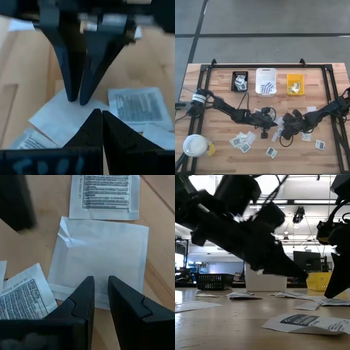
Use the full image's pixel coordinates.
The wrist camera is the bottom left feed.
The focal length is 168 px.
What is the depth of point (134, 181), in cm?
12.5
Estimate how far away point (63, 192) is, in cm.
13.0
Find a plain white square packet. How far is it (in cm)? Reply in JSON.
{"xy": [100, 257], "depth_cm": 11.5}
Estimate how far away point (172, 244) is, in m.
0.112
